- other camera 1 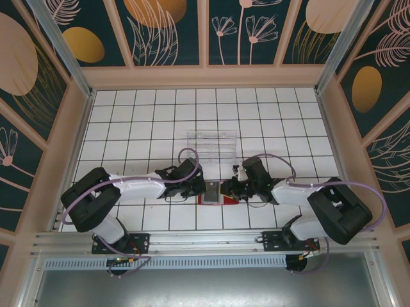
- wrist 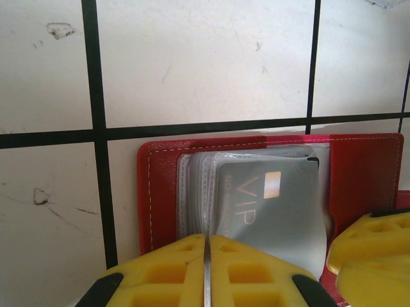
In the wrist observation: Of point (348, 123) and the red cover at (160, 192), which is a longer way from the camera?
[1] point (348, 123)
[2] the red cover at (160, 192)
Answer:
[1]
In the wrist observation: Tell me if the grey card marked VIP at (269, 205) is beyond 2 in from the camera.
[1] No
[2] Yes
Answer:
[2]
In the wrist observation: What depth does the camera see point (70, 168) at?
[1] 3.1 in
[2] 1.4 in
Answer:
[1]
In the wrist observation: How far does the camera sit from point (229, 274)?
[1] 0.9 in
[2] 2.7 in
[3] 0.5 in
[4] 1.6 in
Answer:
[2]
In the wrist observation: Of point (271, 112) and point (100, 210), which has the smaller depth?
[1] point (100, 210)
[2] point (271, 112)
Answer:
[1]
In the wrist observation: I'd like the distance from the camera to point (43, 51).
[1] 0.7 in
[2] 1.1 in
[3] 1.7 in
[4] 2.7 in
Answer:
[4]
